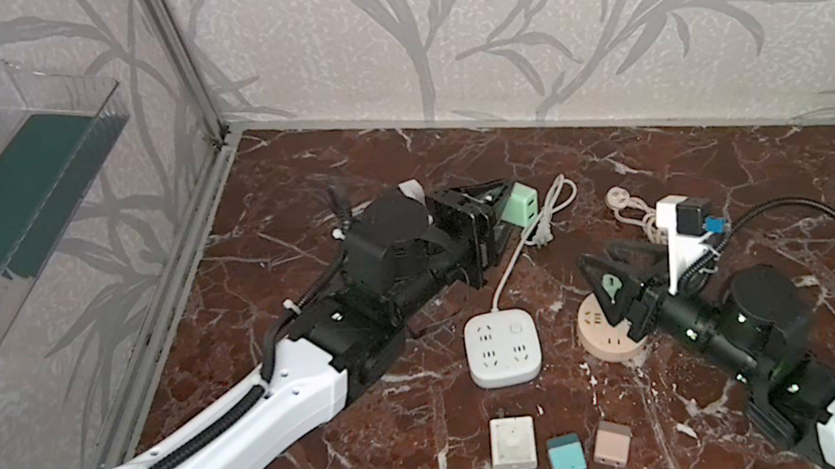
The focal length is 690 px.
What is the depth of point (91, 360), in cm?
92.5
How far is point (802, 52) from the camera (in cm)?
117.6
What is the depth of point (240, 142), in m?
1.229
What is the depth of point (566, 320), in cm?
99.3
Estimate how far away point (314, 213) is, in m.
1.121
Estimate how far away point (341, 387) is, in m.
0.552
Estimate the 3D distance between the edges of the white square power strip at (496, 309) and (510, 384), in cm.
10.3
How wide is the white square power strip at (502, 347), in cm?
10.1
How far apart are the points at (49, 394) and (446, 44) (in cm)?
73.8
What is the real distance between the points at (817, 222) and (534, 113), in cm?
51.9
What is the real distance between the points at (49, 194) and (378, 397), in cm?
46.3
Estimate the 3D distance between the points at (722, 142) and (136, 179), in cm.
96.4
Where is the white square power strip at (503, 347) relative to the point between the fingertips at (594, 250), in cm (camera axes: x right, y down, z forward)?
-10.2, 14.8, 18.1
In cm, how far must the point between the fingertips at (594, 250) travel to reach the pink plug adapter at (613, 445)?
27.8
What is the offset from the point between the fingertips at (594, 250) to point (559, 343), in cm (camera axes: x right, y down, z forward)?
-2.5, 15.0, 21.6
